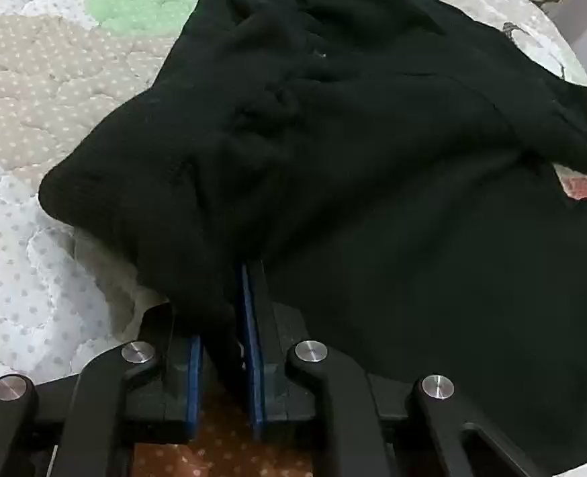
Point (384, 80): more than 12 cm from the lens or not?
yes
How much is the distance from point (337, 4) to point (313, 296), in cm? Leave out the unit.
17.1
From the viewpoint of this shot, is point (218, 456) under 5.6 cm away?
no
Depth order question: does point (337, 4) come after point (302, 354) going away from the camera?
yes
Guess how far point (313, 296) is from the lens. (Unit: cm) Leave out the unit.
13.4
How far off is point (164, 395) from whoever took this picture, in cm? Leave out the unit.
7.4
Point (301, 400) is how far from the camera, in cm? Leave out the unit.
7.6
